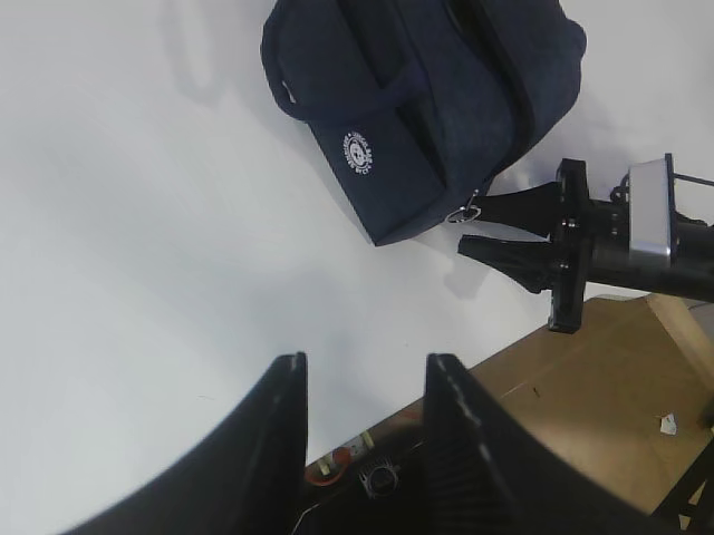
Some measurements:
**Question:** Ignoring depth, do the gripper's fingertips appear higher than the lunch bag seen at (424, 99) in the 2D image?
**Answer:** No

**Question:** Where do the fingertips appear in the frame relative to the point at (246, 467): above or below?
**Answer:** Above

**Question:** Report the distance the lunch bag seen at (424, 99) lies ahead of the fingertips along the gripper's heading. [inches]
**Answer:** 9.0 in

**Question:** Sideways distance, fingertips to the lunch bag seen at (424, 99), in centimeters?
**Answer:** Right: 3.5 cm

